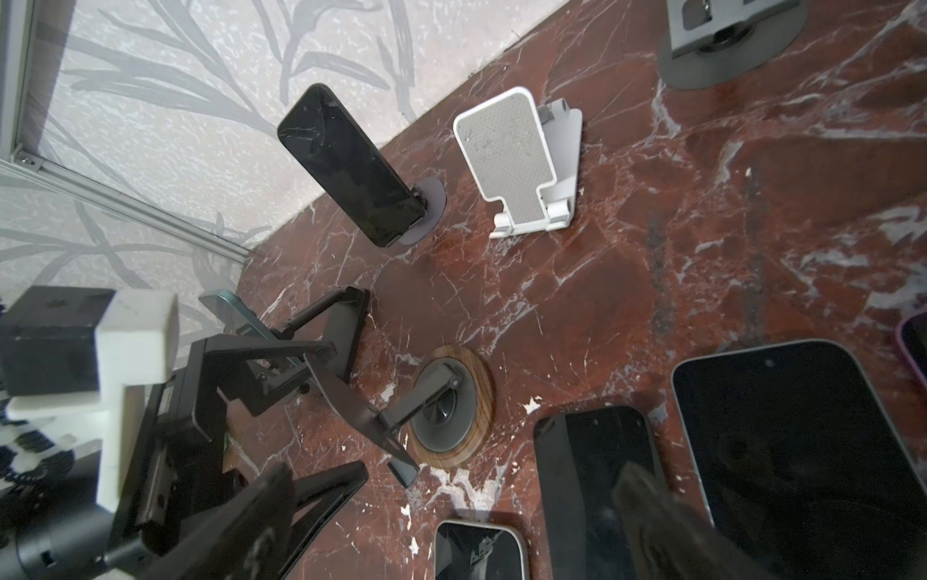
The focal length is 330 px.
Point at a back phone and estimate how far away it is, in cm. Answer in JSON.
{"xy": [351, 166], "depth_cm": 32.0}
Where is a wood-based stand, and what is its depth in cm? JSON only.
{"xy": [446, 409], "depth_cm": 26.7}
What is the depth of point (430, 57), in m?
0.452
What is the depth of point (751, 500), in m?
0.150
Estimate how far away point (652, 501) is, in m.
0.078
